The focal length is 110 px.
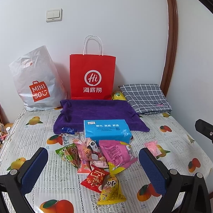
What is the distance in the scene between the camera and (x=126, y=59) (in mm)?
642

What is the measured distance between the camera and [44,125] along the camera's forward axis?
40.1cm

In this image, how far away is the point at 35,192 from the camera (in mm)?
163

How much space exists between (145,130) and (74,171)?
331 millimetres

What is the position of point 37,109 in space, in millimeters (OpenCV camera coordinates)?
(-353, 10, 488)

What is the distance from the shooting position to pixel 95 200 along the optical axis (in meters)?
0.187

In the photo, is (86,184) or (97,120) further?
(97,120)

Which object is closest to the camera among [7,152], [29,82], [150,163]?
[150,163]

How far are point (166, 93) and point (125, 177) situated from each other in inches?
29.86

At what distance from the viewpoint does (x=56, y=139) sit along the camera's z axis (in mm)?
345

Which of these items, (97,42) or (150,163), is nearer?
(150,163)

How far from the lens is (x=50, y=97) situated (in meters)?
0.477

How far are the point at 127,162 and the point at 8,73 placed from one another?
0.777m

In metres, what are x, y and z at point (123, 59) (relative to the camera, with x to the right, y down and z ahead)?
(0.109, -0.294, 0.638)

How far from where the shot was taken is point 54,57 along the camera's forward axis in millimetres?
516

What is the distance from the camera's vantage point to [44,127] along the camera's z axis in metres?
0.392

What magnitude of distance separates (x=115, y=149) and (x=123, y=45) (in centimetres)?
58.4
